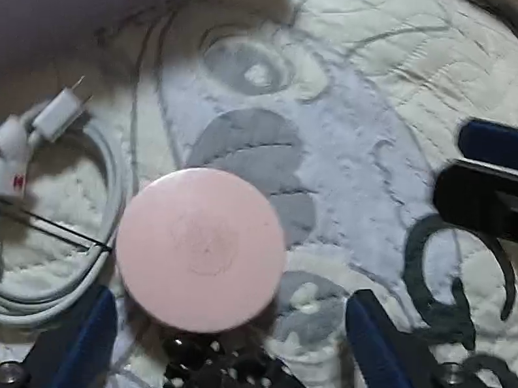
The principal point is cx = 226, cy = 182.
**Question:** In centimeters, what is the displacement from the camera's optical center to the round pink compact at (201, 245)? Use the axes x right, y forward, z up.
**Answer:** [-0.7, 11.3, -1.6]

